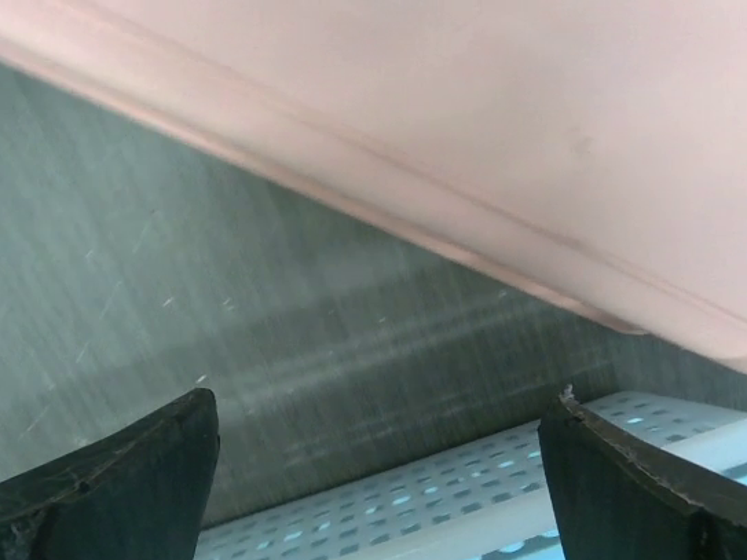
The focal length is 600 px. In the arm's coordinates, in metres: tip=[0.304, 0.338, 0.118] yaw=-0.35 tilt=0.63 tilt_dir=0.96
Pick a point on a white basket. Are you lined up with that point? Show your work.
White basket: at (350, 551)
Spot straight below the gripper: (333, 317)
Gap right in the picture ≈ -0.006 m, after correcting for the viewing angle (in raw pixels, the point is right of the landing spot)
Gap up in the picture ≈ -0.054 m
Picture right, in the arm's axes = (cos(yaw), sin(yaw)) = (cos(-0.35), sin(-0.35)) = (0.939, -0.343)
Picture up, in the arm's axes = (-sin(yaw), cos(yaw)) = (0.343, 0.939)
Move = gap right × picture right + gap up × picture up = -0.006 × (0.939, -0.343) + (-0.054) × (0.343, 0.939) = (-0.024, -0.049) m
New position = tip + move = (0.304, 0.338) + (-0.024, -0.049) = (0.280, 0.289) m
Distance to move = √((-0.024)² + (-0.049)²) = 0.055 m
Lined up (within 0.02 m)? 0.055 ≥ 0.02, so no
